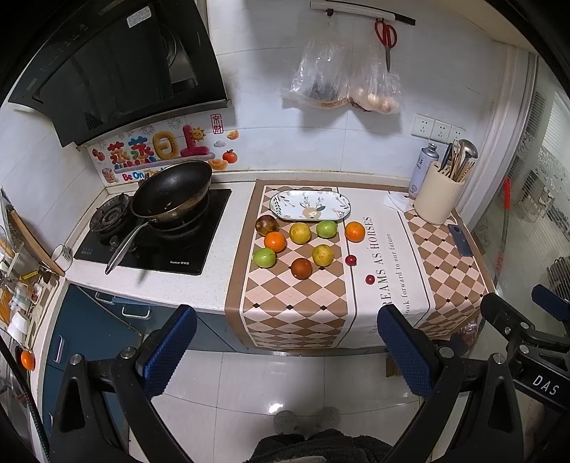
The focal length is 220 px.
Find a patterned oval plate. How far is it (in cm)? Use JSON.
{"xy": [289, 204], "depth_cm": 76.1}
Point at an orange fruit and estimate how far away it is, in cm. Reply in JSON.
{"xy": [276, 242], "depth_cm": 61.1}
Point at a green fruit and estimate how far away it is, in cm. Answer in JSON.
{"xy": [264, 258], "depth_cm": 57.9}
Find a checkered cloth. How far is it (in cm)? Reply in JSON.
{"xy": [454, 275], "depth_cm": 55.0}
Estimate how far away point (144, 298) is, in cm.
53.6
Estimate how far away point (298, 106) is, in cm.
64.1
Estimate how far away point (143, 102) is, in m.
0.426
